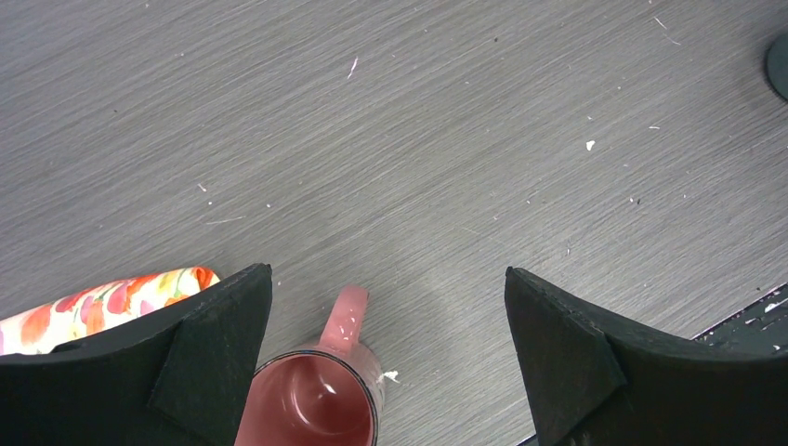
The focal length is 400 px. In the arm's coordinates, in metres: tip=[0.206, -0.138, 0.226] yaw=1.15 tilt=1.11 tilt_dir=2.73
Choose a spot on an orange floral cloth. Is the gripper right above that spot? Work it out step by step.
Orange floral cloth: pixel (94, 310)
Spot straight below the gripper: (394, 302)
Gap right in the picture ≈ -0.239 m
Gap up in the picture ≈ -0.009 m
Picture right, in the arm's axes = (cos(yaw), sin(yaw)) = (cos(1.15), sin(1.15)) = (0.408, 0.913)
Picture up, in the arm's axes = (-sin(yaw), cos(yaw)) = (-0.913, 0.408)
Move = gap right · picture right + gap up · picture up = -0.239 · (0.408, 0.913) + (-0.009) · (-0.913, 0.408) = (-0.089, -0.222) m
Target = tip + move = (0.206, -0.138) + (-0.089, -0.222) = (0.117, -0.360) m
Distance to move = √((-0.089)² + (-0.222)²) = 0.239 m
Lined up (within 0.02 m)? 0.239 ≥ 0.02, so no
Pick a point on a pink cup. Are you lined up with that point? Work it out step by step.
Pink cup: pixel (316, 390)
Spot straight below the gripper: (394, 302)
Gap right in the picture ≈ -0.066 m
Gap up in the picture ≈ -0.073 m
Picture right, in the arm's axes = (cos(yaw), sin(yaw)) = (cos(1.15), sin(1.15)) = (0.408, 0.913)
Picture up, in the arm's axes = (-sin(yaw), cos(yaw)) = (-0.913, 0.408)
Move = gap right · picture right + gap up · picture up = -0.066 · (0.408, 0.913) + (-0.073) · (-0.913, 0.408) = (0.040, -0.090) m
Target = tip + move = (0.206, -0.138) + (0.040, -0.090) = (0.246, -0.228) m
Distance to move = √(0.040² + (-0.090)²) = 0.098 m
Lined up (within 0.02 m)? 0.098 ≥ 0.02, so no
